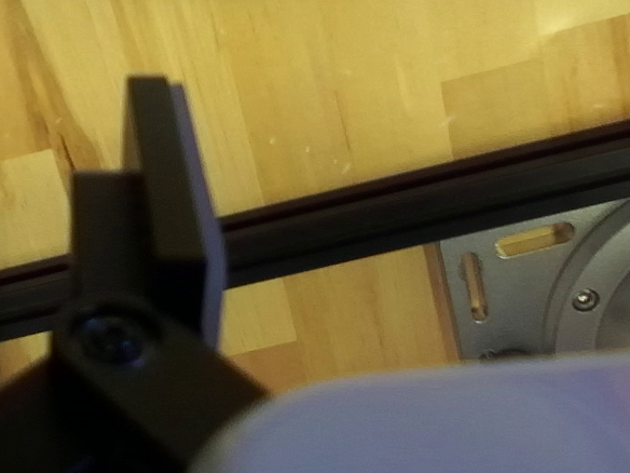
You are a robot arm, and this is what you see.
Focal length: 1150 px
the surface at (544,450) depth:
8.0 cm.
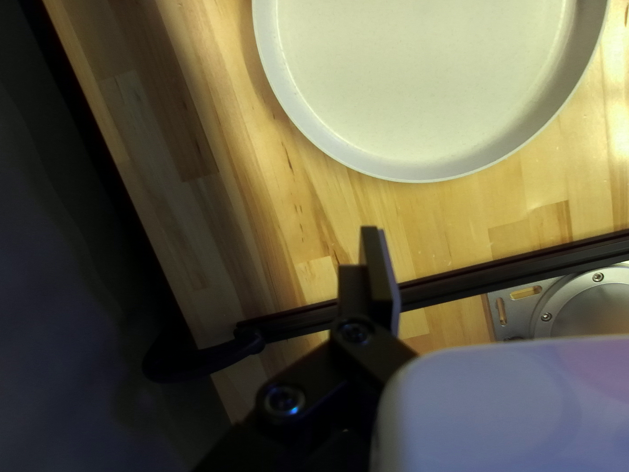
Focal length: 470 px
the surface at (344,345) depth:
9.9 cm.
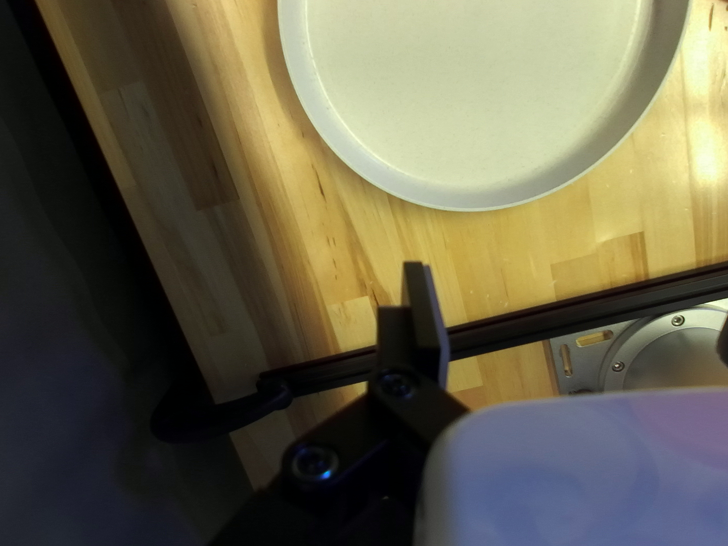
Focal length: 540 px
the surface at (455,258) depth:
40.7 cm.
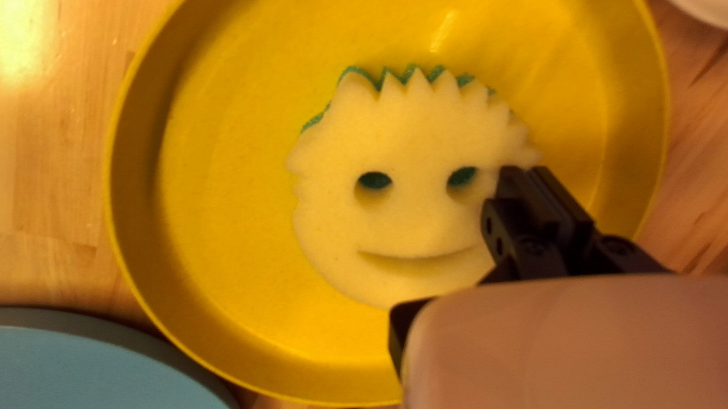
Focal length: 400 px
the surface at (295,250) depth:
21.0 cm.
